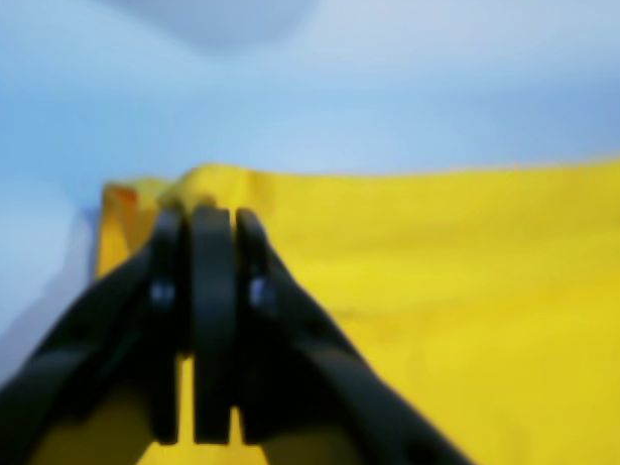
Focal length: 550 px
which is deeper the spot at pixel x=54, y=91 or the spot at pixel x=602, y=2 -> The spot at pixel x=602, y=2.
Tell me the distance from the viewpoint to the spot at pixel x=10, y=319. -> Around 20.1 centimeters.
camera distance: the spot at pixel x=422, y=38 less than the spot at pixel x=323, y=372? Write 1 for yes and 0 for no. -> 0
